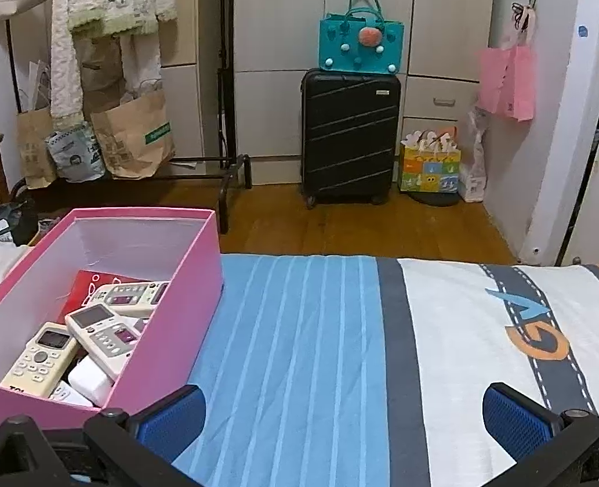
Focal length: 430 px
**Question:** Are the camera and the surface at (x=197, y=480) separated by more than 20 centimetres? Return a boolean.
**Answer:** true

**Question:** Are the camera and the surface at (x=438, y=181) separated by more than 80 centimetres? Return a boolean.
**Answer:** true

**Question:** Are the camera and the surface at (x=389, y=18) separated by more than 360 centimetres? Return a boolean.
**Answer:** false

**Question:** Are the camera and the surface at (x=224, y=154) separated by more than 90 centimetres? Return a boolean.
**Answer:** true

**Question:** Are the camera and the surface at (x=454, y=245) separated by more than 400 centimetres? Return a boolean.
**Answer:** false

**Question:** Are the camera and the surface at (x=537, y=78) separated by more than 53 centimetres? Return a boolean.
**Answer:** true

